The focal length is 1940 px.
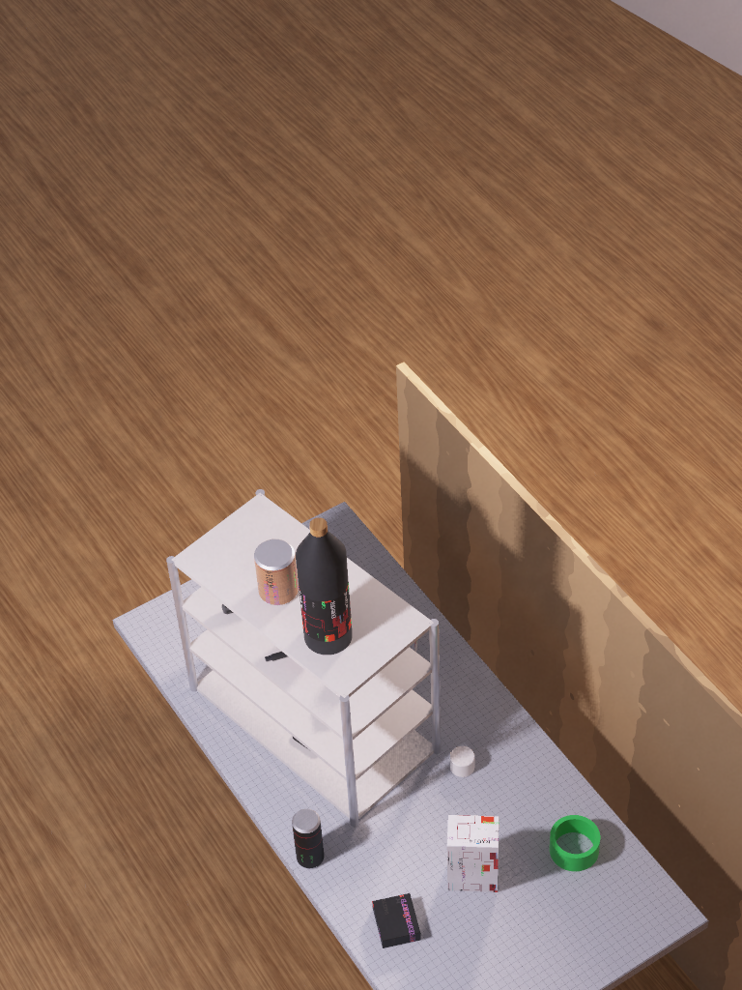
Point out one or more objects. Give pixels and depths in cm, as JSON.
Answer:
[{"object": "box", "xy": [472, 853], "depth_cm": 352.2}, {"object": "bottle", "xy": [324, 590], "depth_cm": 334.8}]

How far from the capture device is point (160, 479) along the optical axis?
17.110 feet

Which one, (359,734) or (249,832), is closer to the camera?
(359,734)

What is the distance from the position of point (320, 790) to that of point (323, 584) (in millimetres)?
608

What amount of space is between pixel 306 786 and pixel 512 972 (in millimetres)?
558

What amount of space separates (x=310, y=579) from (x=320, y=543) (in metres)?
0.075

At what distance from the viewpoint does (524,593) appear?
4.042 meters

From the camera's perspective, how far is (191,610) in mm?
3738

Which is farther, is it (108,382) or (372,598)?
(108,382)

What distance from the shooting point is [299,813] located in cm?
359.6

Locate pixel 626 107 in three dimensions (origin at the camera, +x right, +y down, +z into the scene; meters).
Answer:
(0.818, -1.239, 6.202)

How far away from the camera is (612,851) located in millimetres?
3671

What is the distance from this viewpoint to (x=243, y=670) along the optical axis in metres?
3.805

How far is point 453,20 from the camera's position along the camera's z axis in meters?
6.550

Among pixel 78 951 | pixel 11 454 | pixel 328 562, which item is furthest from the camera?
pixel 11 454

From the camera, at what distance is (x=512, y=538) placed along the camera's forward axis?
156.27 inches

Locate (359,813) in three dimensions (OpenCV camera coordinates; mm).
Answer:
(-21, 614, 3735)

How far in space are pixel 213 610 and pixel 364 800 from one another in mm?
471
